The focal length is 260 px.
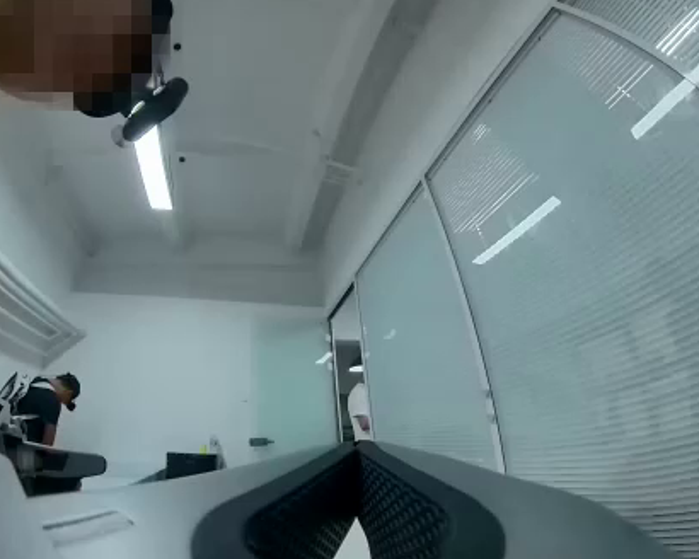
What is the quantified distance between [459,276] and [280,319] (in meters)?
2.16

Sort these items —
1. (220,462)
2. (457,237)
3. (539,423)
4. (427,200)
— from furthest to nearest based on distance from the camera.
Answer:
(220,462)
(427,200)
(457,237)
(539,423)

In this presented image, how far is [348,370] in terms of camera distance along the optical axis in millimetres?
3043

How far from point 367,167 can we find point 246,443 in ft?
9.07

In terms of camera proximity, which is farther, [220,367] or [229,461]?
[220,367]

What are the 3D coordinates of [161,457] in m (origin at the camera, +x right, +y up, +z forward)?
(-1.754, -1.542, 1.708)

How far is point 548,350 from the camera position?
0.66 metres

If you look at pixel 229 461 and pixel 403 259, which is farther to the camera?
pixel 229 461

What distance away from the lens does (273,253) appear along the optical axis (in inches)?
126.84

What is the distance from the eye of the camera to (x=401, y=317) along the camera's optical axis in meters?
1.51

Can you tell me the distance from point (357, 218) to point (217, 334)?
5.955 ft

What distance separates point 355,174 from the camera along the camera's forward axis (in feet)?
8.03

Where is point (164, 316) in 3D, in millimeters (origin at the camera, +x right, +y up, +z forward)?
(-1942, -330, 2373)

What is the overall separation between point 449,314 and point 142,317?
286.9 centimetres

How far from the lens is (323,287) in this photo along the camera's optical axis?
317.7cm

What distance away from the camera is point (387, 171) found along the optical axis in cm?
186.4

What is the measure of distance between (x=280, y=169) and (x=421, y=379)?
2.29 metres

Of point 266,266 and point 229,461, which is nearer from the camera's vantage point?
point 229,461

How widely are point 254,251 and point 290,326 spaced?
42.60 inches

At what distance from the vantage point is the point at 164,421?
1.88m

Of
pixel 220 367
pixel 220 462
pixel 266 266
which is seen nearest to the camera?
pixel 220 462

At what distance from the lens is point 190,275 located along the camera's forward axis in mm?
2699

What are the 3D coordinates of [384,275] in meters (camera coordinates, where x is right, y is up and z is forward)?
(0.243, 0.032, 1.786)
